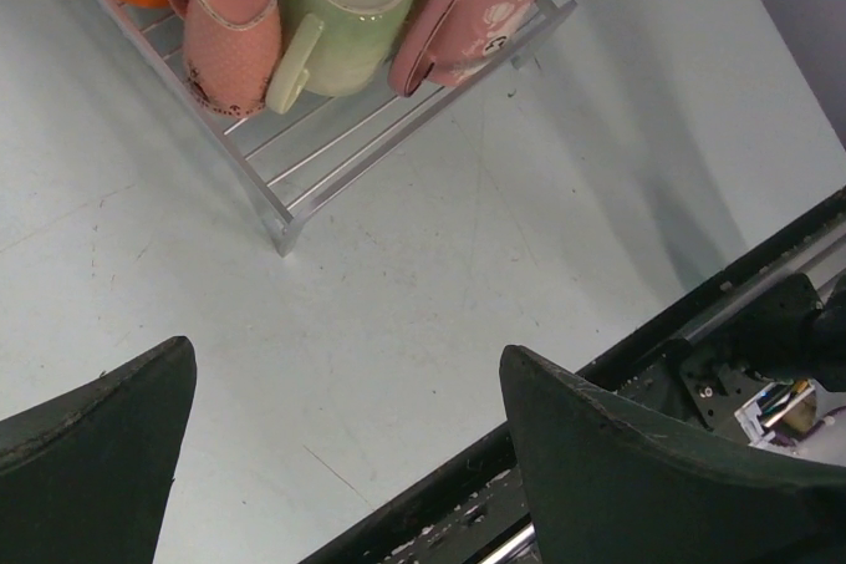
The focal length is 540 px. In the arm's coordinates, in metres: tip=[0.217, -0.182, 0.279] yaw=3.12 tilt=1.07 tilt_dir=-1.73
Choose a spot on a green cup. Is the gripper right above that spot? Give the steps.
Green cup: at (341, 25)
Going straight down, the gripper lands at: (262, 375)
Error right in the image ≈ 0.034 m
Error up in the image ≈ 0.213 m
Image right, in the arm's axes = (cos(yaw), sin(yaw)) = (cos(3.12), sin(3.12)) = (-1.000, 0.022)
Image up, in the arm's axes = (-sin(yaw), cos(yaw)) = (-0.022, -1.000)
Move = error right × image right + error up × image up = 0.034 × (-1.000, 0.022) + 0.213 × (-0.022, -1.000) = (-0.039, -0.212) m
Target = tip + move = (0.217, -0.182) + (-0.039, -0.212) = (0.178, -0.394) m
Length of the move = √((-0.039)² + (-0.212)²) = 0.216 m
Lined up (within 0.02 m)? 0.216 ≥ 0.02, so no
